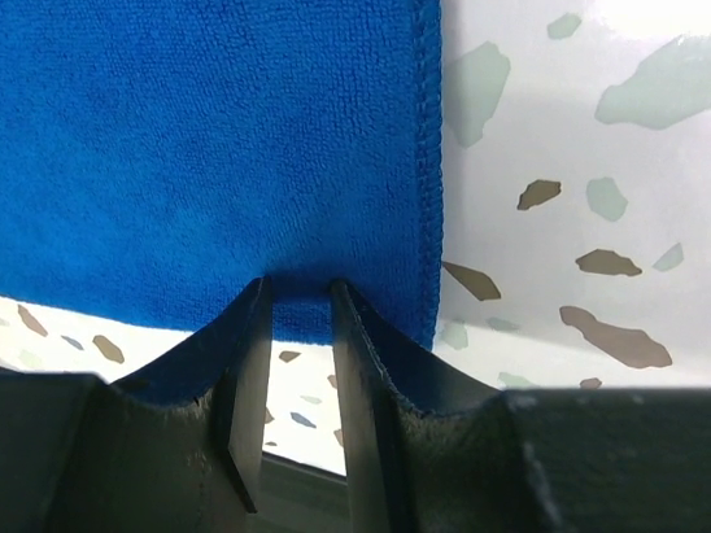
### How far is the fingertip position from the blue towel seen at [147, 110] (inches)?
2.6 inches

